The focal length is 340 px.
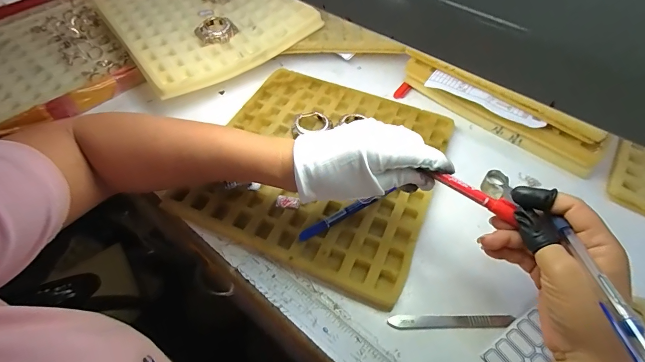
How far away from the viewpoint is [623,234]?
366 mm

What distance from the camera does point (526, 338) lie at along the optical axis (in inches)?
11.40

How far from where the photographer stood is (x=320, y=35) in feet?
1.661

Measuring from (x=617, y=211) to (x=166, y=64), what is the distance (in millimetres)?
564

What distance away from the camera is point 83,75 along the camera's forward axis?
0.462m

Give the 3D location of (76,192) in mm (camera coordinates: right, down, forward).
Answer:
(-217, 10, 299)

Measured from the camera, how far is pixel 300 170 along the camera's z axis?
275 millimetres

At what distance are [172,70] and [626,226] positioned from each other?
558 millimetres

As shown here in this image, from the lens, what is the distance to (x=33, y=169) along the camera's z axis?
0.246m

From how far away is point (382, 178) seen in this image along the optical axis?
27.8 centimetres

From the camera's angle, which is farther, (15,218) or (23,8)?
(23,8)

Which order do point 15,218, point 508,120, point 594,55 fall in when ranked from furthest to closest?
point 508,120
point 15,218
point 594,55

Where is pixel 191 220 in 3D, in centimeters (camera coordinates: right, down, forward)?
(-13.5, 4.1, 35.1)

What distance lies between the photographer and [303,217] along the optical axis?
13.84 inches

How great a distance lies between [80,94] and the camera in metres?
0.425

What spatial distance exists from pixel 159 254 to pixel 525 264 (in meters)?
0.707

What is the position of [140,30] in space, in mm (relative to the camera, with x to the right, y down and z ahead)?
(-252, -208, 469)

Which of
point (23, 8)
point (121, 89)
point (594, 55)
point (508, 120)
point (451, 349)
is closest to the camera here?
point (594, 55)

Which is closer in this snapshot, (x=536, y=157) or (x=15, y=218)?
(x=15, y=218)

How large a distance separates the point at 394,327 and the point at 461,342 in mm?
58

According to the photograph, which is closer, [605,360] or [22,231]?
[605,360]

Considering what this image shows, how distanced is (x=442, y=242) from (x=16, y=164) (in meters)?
0.371

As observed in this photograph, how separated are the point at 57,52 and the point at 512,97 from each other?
616 millimetres
